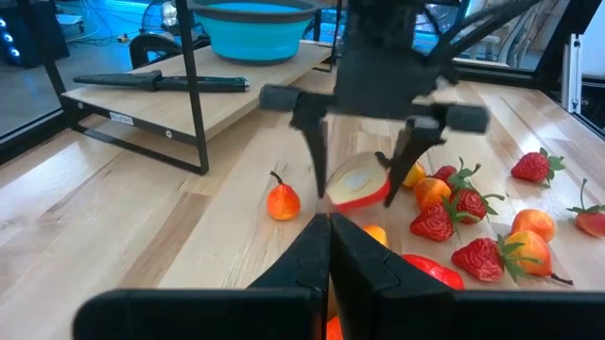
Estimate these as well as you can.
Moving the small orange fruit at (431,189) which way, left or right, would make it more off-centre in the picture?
right
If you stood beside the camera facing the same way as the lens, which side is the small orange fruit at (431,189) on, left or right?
right
